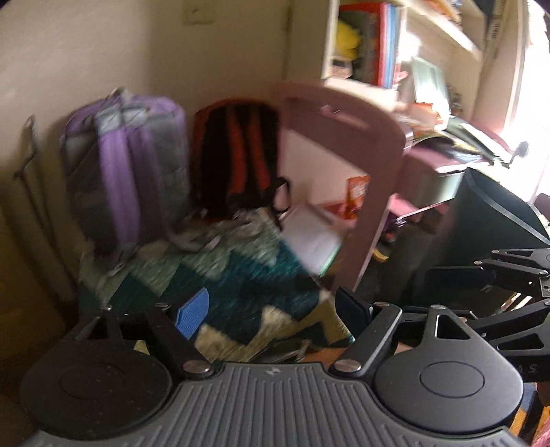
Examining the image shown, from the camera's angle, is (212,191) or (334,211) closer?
(212,191)

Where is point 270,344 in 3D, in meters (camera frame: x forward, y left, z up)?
(0.601, 0.005, -0.287)

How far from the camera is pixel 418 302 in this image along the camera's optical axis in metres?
0.489

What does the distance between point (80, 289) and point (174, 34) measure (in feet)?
2.423

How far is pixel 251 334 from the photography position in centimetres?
53.0

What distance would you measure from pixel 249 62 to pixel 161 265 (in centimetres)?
64.8

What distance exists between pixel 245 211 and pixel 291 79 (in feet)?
1.496

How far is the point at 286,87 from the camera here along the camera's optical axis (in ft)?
2.240

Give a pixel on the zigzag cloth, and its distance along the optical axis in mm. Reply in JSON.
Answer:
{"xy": [241, 275], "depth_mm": 644}

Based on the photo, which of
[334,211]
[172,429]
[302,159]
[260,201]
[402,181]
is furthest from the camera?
[334,211]

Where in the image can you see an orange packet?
(358, 196)

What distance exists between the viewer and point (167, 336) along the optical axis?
0.233 ft

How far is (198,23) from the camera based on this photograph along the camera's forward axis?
53.1cm

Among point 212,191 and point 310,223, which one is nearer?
point 212,191

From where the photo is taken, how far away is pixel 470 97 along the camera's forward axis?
992 millimetres

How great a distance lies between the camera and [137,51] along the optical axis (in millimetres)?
504

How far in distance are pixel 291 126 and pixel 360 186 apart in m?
0.442

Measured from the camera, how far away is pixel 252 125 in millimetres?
728

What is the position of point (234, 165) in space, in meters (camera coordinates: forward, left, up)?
(0.737, 0.111, 0.187)
